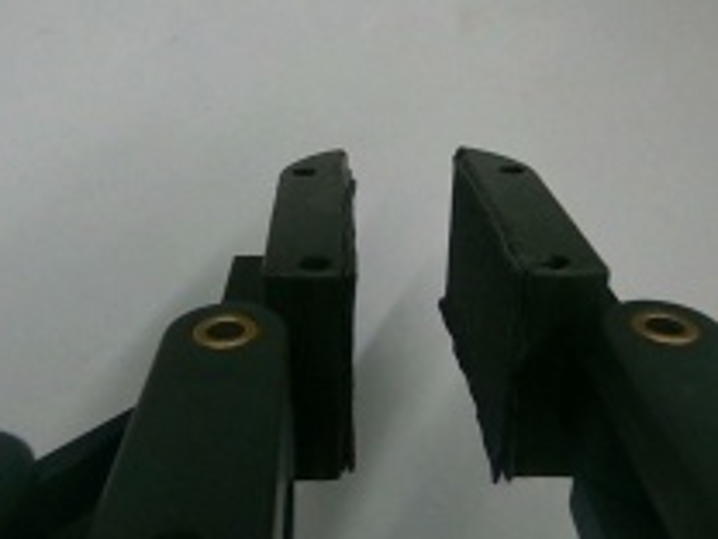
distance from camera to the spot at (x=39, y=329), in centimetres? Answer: Maybe 11.9 cm.
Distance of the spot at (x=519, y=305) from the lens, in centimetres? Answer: It's about 7.9 cm away.
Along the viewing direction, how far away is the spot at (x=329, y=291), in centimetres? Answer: Depth: 7.8 cm.
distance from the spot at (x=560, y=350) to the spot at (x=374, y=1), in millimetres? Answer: roughly 114 mm
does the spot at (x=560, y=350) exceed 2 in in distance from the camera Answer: Yes
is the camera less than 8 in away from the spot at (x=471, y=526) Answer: Yes
